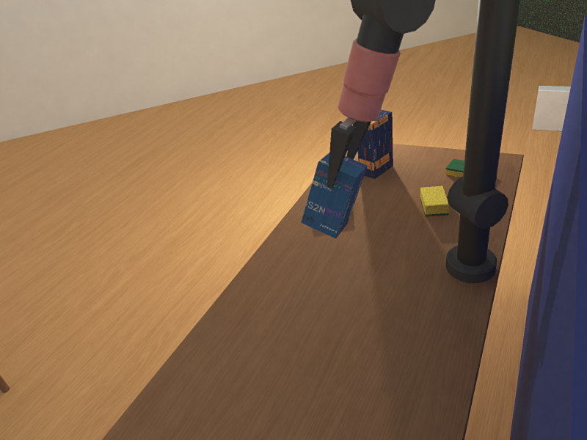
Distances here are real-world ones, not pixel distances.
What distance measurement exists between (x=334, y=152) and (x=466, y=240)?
1.518ft

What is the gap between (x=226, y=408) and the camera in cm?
91.5

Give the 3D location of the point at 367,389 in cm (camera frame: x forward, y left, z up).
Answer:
(90.9, -14.1, -32.1)

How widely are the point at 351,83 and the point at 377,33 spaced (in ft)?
0.27

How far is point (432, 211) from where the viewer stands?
132.2 cm

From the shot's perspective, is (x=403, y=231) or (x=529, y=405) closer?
(x=529, y=405)

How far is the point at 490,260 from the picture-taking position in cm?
110.3

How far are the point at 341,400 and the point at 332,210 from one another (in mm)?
358

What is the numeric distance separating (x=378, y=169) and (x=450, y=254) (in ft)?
1.55

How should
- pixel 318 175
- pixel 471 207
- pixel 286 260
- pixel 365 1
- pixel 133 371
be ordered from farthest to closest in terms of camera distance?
pixel 133 371 > pixel 286 260 > pixel 471 207 > pixel 318 175 > pixel 365 1

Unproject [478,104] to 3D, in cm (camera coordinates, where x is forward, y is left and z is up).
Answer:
(88.9, -34.4, 21.5)

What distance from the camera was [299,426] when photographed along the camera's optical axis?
0.86 metres

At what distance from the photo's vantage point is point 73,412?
169.4cm

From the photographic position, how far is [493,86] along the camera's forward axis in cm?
86.0

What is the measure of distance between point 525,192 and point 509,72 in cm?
176.1

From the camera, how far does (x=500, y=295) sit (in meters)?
1.88

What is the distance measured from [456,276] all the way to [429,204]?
27.2cm

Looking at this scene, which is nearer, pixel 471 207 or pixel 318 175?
pixel 318 175

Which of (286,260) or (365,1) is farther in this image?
(286,260)

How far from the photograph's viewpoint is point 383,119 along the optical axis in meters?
1.46

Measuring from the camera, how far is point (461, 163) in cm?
149.8

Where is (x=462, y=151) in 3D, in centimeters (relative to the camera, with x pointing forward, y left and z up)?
(160.9, -56.9, 23.1)

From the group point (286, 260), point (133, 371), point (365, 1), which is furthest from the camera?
point (133, 371)
